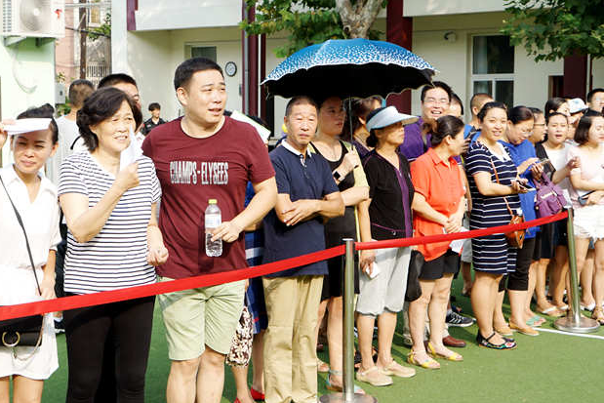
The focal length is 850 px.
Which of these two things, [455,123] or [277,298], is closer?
[277,298]

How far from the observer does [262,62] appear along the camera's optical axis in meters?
19.8

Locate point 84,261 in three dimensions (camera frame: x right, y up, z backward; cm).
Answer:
(-100, -27, -387)

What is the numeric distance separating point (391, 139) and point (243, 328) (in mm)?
1695

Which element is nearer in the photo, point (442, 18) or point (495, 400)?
point (495, 400)

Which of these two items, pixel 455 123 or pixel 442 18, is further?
pixel 442 18

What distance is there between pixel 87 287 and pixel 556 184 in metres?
4.97

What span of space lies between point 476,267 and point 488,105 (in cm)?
125

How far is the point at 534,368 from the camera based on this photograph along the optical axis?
624 cm

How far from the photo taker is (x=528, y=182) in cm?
667

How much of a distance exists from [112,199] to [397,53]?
250cm

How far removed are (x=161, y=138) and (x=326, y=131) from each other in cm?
138

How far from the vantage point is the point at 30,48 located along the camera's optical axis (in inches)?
644

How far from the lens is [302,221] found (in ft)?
16.3

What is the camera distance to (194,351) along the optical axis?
13.7ft

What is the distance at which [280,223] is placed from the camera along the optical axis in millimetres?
4919

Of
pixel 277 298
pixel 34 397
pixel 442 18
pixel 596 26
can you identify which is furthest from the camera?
pixel 442 18

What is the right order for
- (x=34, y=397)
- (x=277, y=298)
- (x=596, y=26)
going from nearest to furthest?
(x=34, y=397), (x=277, y=298), (x=596, y=26)

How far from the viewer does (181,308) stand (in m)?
4.15

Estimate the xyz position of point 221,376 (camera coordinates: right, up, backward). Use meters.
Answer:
(-0.42, -0.90, -4.41)

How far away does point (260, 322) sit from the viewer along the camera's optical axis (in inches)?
207

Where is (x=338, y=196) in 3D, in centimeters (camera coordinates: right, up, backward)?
(21, 3, -503)

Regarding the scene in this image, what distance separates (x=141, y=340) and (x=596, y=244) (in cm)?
510
